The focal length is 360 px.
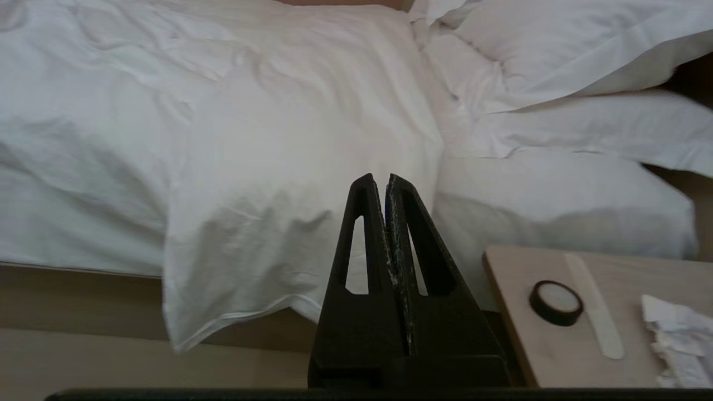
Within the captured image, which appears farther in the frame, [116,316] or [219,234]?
[116,316]

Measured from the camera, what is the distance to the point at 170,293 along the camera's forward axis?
1.466ft

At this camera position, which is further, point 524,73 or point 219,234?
point 524,73

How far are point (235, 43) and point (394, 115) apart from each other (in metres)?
0.484

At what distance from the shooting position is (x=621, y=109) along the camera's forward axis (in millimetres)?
617

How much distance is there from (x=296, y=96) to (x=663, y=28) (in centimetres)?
55.5

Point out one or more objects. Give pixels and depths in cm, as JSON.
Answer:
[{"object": "pale flat strip", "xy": [593, 303], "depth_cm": 45.4}, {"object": "whole desk", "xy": [553, 353], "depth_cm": 38.8}]

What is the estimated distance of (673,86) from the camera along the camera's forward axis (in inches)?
26.11

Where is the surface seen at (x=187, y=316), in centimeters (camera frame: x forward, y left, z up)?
(46.3, 22.0, -14.8)

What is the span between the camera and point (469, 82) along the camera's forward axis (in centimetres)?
75.2

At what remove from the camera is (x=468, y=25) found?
1.041m

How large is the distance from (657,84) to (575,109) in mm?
182

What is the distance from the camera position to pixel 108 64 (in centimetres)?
61.7

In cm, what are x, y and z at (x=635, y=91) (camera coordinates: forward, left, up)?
(63.7, -49.4, 19.7)

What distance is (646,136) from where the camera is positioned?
2.062 ft

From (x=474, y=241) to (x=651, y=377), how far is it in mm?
262

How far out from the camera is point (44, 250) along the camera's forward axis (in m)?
0.606

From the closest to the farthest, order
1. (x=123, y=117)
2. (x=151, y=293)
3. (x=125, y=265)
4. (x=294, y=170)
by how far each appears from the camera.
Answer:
(x=294, y=170)
(x=123, y=117)
(x=125, y=265)
(x=151, y=293)
